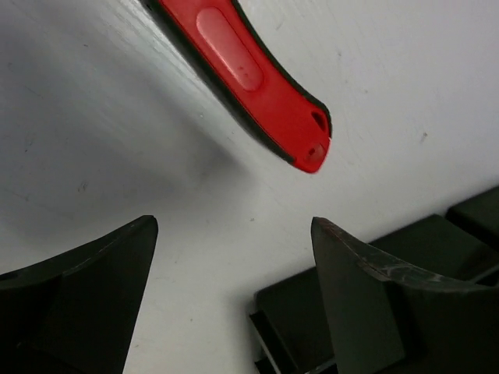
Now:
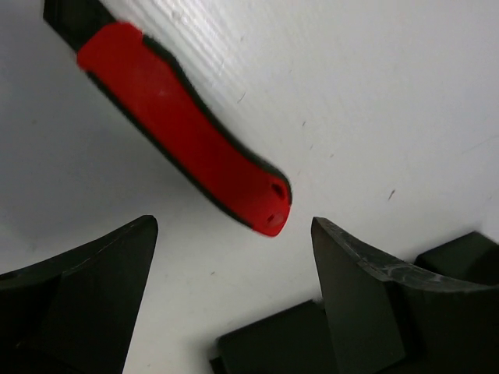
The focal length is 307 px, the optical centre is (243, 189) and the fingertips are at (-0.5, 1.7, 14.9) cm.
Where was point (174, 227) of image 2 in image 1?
[216, 165]
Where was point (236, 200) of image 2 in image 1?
[279, 130]
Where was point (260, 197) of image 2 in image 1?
[301, 127]
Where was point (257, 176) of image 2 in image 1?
[299, 103]
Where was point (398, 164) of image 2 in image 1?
[429, 104]
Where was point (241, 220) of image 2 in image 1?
[282, 153]
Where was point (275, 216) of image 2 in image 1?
[316, 150]
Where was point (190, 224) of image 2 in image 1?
[232, 161]
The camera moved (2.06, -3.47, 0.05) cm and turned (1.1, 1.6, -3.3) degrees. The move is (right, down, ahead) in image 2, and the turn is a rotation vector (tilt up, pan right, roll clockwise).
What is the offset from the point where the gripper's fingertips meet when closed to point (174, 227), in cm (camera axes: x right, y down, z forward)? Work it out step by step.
In image 1: (216, 165)
Lens distortion: small
With the camera's turn undone = (216, 165) rotated by (-1.1, -1.6, 3.3) degrees = (209, 169)
Shift in y = 169 - 227 = -58 px
Pixels from centre = 169 - 189 = -20 px
Depth = (focal length × move down - pixels from centre × move ahead) / shift = (307 × (-3.47) - (-20) × 0.05) / (-58) = (-1065.29 - (-1)) / (-58) = -1064.29 / (-58) = 18.3 cm
Right of the camera = (x - centre x) × depth / focal length = (174 - 243) × 18.3 / 307 = -4.1 cm
Down from the camera = (y - centre y) × depth / focal length = (227 - 189) × 18.3 / 307 = 2.3 cm
Offset = (right, down, depth) - fingertips = (-4.1, 2.3, 18.3) - (-0.5, 1.7, 14.9) = (-3.6, 0.6, 3.4) cm
Between the fingers? no
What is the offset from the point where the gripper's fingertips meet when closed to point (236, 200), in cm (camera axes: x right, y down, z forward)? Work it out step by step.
In image 1: (279, 130)
Lens distortion: small
With the camera's turn undone = (279, 130) rotated by (-1.1, -1.6, 3.3) degrees = (273, 138)
Shift in y = 138 - 200 = -62 px
Pixels from centre = 138 - 189 = -51 px
Depth = (focal length × move down - pixels from centre × move ahead) / shift = (307 × (-3.47) - (-51) × 0.05) / (-62) = (-1065.29 - (-2.55)) / (-62) = -1062.74 / (-62) = 17.1 cm
Right of the camera = (x - centre x) × depth / focal length = (236 - 243) × 17.1 / 307 = -0.4 cm
Down from the camera = (y - centre y) × depth / focal length = (200 - 189) × 17.1 / 307 = 0.6 cm
Offset = (right, down, depth) - fingertips = (-0.4, 0.6, 17.1) - (-0.5, 1.7, 14.9) = (0.1, -1.1, 2.2) cm
Between the fingers? no
